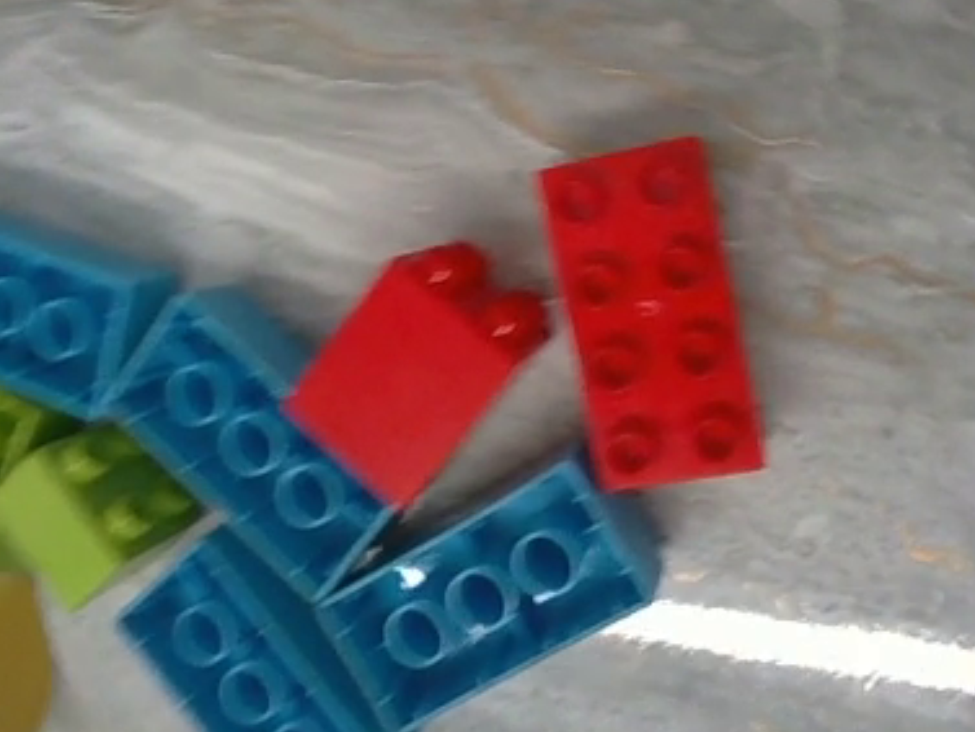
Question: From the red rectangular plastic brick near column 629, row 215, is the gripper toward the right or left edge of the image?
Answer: left

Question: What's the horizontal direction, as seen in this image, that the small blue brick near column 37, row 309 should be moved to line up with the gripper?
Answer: right

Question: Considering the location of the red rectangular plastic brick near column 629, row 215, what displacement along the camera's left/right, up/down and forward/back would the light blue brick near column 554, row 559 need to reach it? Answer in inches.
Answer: right by 0.5, up by 2.7, back by 0.4

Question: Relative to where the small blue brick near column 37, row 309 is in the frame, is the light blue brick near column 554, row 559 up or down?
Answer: down

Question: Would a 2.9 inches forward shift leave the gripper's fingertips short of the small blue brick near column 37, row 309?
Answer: Yes

